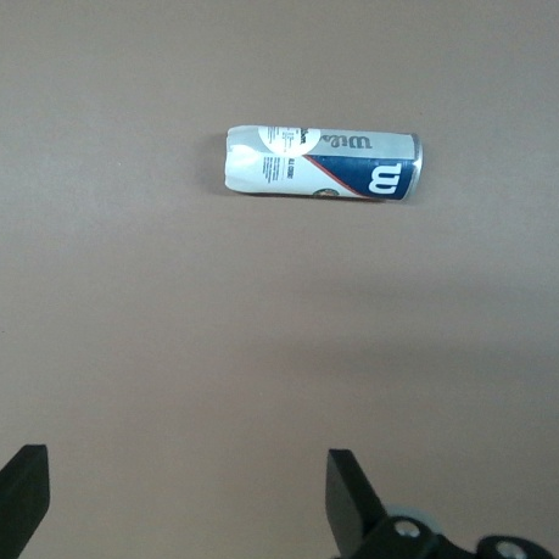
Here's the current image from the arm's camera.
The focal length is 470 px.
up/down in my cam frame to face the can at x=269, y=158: Up.
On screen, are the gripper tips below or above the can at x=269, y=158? Below.
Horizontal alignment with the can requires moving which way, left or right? Right.
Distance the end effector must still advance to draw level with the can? 14.6in.
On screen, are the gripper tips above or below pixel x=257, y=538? Above.
